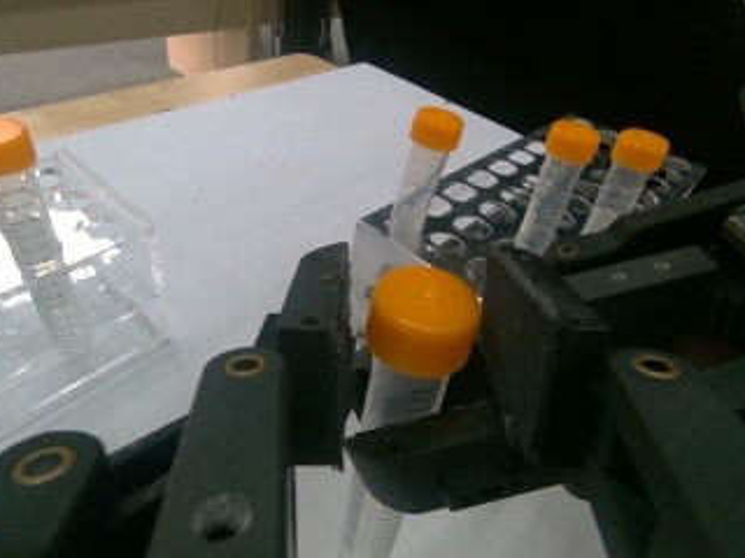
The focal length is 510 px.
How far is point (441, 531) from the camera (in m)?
0.207
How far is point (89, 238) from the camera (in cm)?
20.5
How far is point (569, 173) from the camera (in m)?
0.216
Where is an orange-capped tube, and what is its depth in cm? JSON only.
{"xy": [438, 124], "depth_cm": 20.3}
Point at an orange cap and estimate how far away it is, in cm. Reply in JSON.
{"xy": [424, 310], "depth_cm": 9.6}
